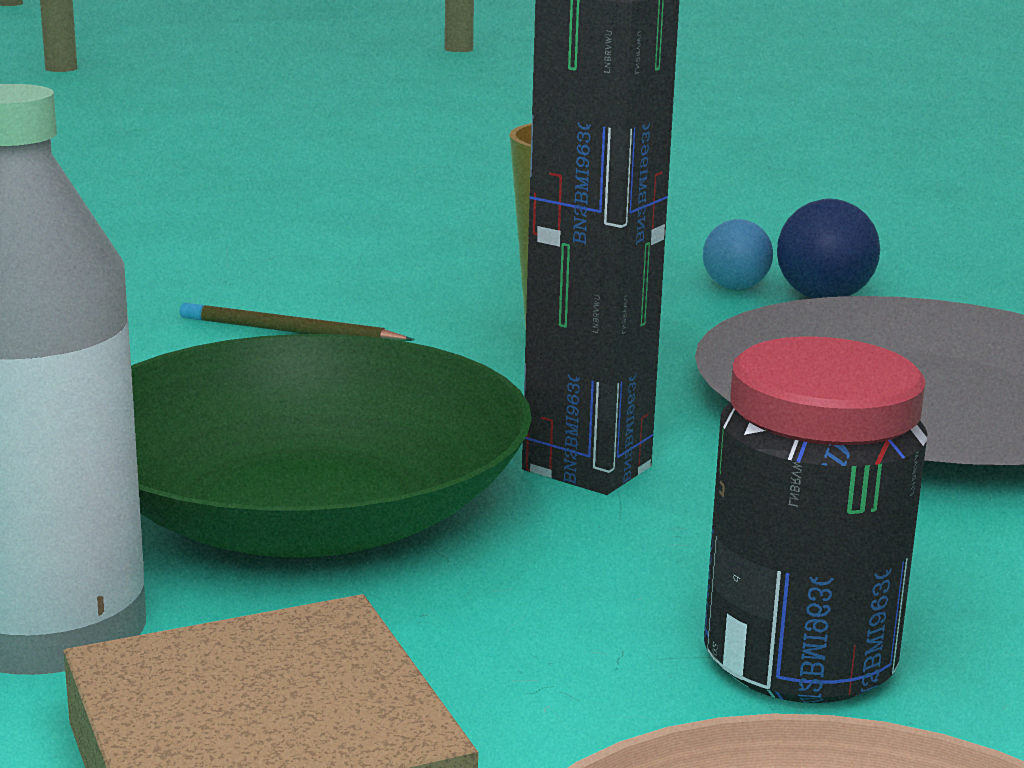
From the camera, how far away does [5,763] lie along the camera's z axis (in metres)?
0.510

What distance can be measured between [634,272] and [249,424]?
182 mm

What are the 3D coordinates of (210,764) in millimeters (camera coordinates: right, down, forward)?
(-83, 105, 464)

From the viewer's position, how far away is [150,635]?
0.528m

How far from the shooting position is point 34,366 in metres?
0.519

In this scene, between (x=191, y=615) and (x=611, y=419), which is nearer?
(x=191, y=615)

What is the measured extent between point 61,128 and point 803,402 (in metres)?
0.912

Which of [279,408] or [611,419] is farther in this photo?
[279,408]

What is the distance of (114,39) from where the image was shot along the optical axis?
1647 mm

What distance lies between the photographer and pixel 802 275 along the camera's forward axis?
92.2cm

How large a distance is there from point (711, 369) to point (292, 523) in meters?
0.272

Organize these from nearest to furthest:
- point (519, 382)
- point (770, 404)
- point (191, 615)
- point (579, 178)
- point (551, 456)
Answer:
point (770, 404)
point (191, 615)
point (579, 178)
point (551, 456)
point (519, 382)

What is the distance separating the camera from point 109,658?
1.690ft

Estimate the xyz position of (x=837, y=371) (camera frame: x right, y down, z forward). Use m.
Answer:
(0.104, -0.004, 0.535)

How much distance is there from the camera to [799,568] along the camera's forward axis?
53.0cm

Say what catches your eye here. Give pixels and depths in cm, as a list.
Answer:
- pen [283,322]: 87.1 cm
- bowl [317,440]: 72.7 cm

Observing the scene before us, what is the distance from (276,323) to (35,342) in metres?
0.356

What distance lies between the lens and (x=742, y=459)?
20.92 inches
